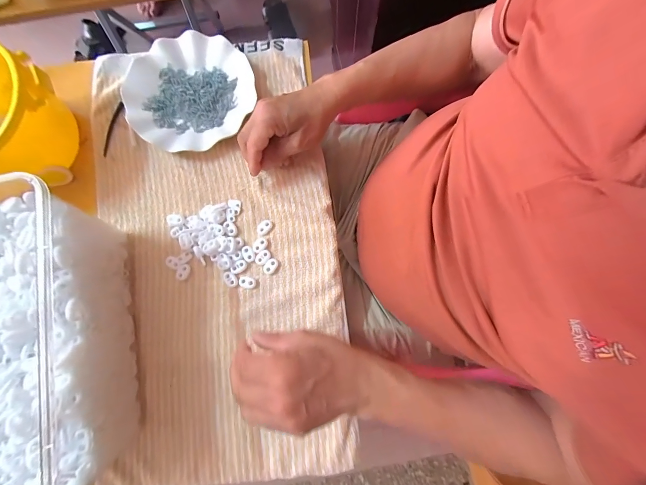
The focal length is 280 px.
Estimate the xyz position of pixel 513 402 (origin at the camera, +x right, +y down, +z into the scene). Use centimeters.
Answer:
(19.5, 16.5, 28.5)

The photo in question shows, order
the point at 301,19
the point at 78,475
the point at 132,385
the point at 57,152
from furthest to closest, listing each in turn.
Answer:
the point at 301,19, the point at 57,152, the point at 132,385, the point at 78,475

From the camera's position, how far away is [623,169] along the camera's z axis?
15.1 centimetres

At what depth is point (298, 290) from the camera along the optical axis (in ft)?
1.201

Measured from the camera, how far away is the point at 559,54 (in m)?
0.192

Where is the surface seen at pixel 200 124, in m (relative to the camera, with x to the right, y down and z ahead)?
(-0.178, -0.171, 0.402)

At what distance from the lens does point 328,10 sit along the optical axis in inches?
42.86

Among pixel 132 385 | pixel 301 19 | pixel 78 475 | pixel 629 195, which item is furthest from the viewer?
pixel 301 19

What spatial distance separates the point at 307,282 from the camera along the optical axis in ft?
1.208

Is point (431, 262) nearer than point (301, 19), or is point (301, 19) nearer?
point (431, 262)

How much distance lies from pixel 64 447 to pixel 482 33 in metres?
0.615

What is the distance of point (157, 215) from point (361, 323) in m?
0.324

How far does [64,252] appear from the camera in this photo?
266 mm

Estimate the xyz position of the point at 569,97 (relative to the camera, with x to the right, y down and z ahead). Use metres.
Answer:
(0.161, -0.095, 0.182)

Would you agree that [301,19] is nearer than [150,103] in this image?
No

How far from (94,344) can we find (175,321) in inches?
3.69

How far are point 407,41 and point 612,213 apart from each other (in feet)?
1.053

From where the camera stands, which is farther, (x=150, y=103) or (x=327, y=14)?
(x=327, y=14)

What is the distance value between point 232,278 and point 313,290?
108 mm

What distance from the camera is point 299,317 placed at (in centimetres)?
36.0

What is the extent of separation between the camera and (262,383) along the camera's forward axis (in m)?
0.232

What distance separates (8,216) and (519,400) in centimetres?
53.4

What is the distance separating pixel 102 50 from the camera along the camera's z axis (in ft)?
3.313
